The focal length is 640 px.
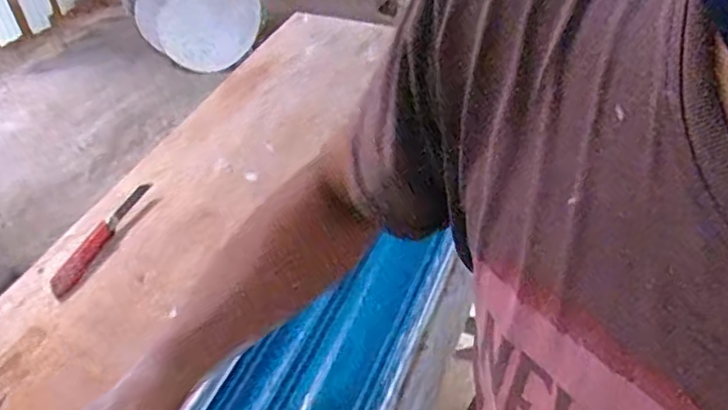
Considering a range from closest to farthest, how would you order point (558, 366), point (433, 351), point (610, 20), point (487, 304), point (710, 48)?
point (710, 48), point (610, 20), point (558, 366), point (487, 304), point (433, 351)

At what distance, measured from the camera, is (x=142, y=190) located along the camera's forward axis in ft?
3.369

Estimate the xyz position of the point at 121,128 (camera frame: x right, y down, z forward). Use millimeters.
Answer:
(-904, -287, 2385)

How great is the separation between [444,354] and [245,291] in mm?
429

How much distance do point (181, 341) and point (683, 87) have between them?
34.1 cm

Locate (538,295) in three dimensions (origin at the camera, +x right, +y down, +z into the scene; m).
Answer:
(0.071, 0.037, 0.261)

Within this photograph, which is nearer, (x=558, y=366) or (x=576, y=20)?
(x=576, y=20)

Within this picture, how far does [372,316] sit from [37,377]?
1.382ft

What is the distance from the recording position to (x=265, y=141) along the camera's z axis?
114.7cm

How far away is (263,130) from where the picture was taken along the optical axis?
1161mm

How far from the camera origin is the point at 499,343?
11.71 inches

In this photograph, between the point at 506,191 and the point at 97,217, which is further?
the point at 97,217

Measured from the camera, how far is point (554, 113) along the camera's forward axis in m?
0.240

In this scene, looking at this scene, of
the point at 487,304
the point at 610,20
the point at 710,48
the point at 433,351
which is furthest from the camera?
the point at 433,351

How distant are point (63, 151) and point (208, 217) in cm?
154.1

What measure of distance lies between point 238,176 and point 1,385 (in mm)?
462

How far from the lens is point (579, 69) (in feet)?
0.753

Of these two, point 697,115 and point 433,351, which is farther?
point 433,351

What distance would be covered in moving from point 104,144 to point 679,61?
2.354 metres

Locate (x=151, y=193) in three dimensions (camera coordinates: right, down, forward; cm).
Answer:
(-34.2, -1.9, 103.2)

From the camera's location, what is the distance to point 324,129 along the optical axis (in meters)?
1.186

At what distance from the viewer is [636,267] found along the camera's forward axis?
8.71 inches

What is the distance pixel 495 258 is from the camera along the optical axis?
0.933ft
